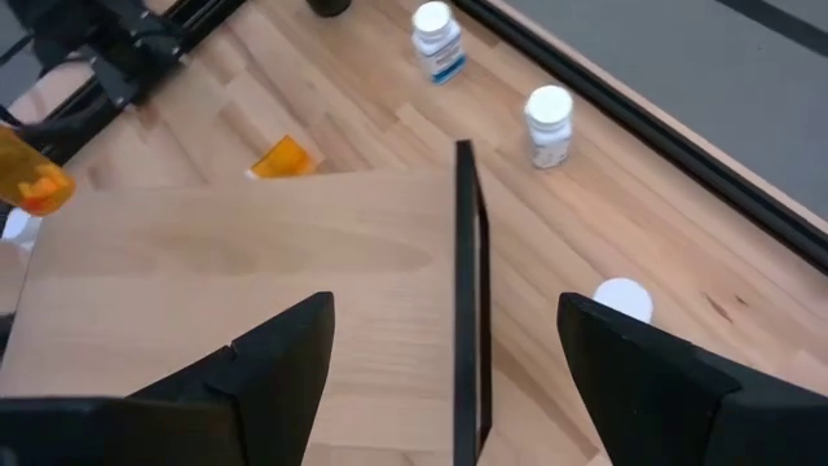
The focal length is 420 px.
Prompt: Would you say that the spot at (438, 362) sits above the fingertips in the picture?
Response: no

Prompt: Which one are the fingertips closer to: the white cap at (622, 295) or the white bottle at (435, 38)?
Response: white cap

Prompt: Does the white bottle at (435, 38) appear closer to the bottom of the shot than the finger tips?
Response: no

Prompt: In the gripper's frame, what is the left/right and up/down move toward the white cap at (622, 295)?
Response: right 16.0 cm, down 10.9 cm

